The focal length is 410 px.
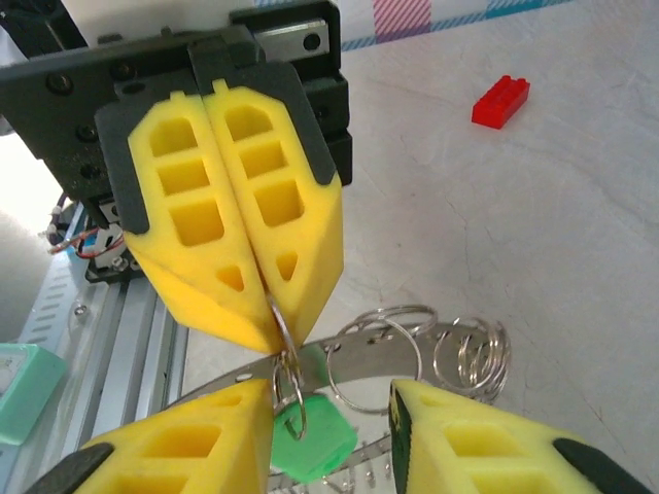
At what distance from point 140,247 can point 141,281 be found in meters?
0.29

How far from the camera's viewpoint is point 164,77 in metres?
0.11

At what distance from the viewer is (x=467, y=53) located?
1.699 feet

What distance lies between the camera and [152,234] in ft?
0.29

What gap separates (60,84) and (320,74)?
8.0 centimetres

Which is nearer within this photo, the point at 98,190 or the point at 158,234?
the point at 158,234

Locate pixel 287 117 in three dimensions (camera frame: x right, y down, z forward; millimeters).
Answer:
(-9, -33, 103)

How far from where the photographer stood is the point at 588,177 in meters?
0.34

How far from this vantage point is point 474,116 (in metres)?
0.42

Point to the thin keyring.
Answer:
(284, 334)

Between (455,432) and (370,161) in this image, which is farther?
(370,161)

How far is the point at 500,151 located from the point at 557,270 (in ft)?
0.47

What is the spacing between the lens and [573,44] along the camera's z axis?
1.599ft

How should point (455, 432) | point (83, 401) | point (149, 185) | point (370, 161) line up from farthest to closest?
1. point (370, 161)
2. point (83, 401)
3. point (149, 185)
4. point (455, 432)

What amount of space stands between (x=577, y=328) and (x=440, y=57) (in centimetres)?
39.8

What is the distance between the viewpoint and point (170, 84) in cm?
11.1

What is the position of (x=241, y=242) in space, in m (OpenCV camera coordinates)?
(-0.018, -0.001, 0.089)

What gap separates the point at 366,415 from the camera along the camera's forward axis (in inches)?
9.84
